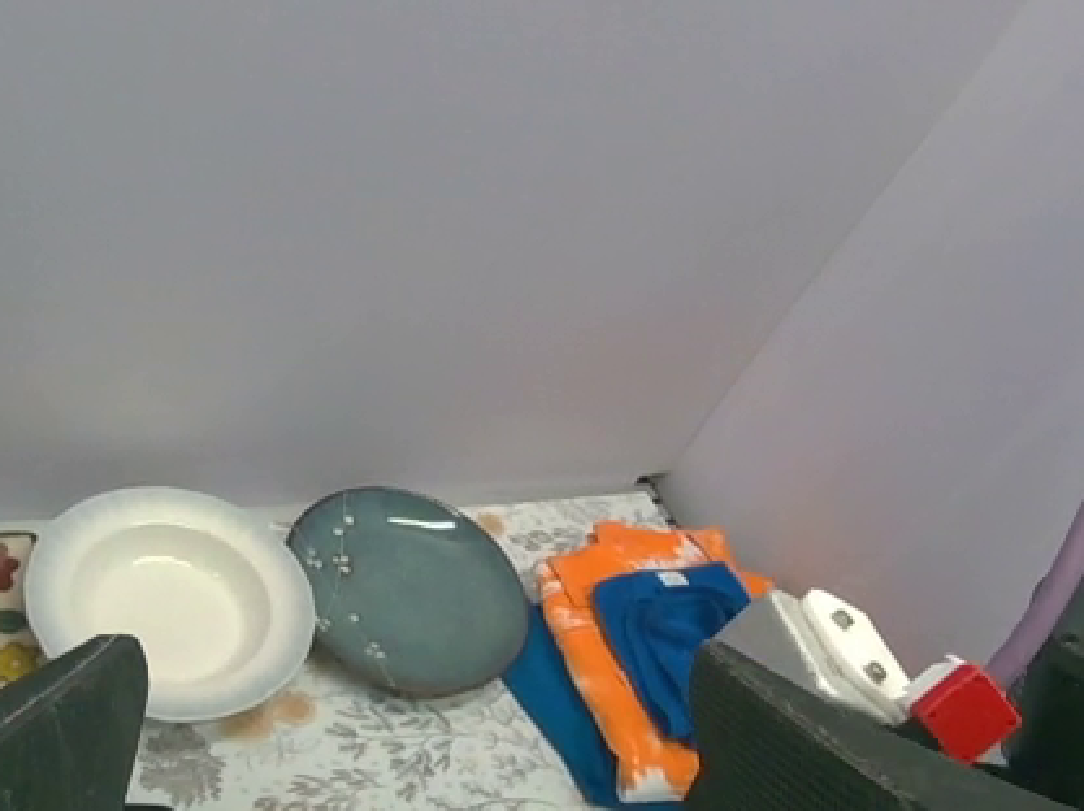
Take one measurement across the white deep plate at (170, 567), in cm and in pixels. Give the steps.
True size ≈ 20.9 cm
Edges: (51, 524), (296, 671)
Size in the image = √((296 − 51)² + (671 − 524)²) = 286 px
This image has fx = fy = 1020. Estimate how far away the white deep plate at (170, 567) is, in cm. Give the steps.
Distance = focal length × true size ÷ size in the image = 1020 × 20.9 ÷ 286 = 74.5 cm
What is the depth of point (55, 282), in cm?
65.5
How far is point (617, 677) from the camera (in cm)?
81.9
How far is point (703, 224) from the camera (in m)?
0.832
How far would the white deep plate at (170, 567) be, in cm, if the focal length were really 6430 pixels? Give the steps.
Distance = focal length × true size ÷ size in the image = 6430 × 20.9 ÷ 286 = 469.9 cm
